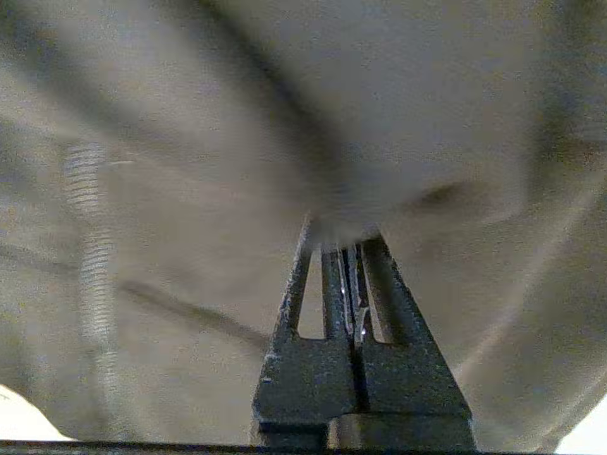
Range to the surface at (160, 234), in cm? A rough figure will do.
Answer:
19
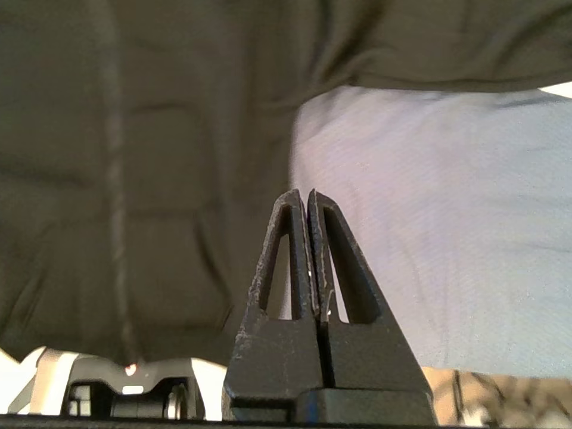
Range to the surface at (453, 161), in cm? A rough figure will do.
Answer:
51
